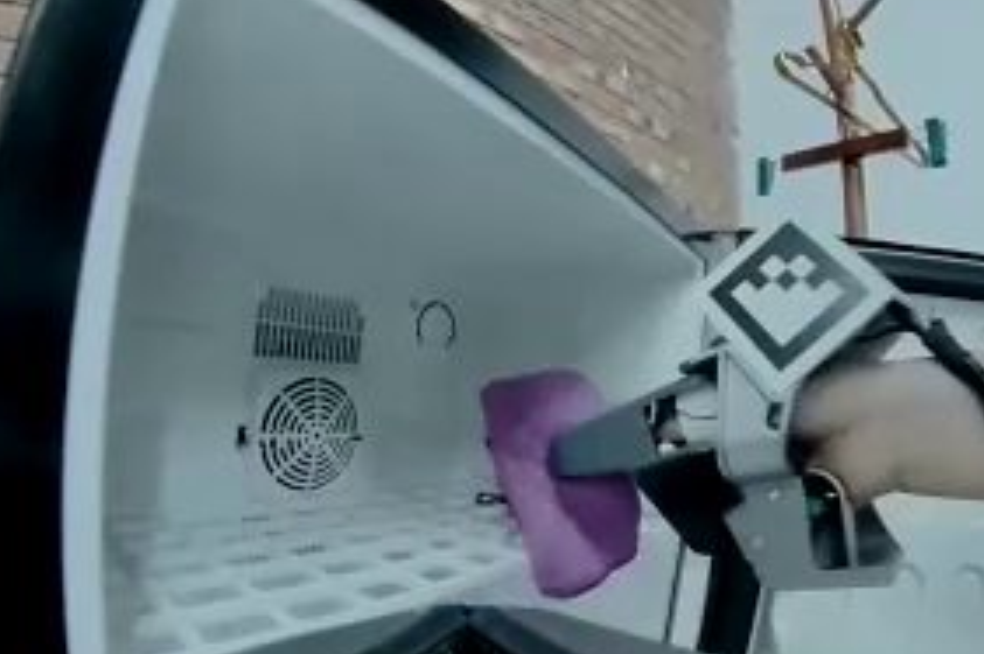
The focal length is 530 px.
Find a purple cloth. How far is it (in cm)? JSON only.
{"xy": [579, 529], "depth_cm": 28.9}
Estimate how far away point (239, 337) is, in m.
0.33
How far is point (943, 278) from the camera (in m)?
0.30
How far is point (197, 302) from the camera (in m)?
0.31
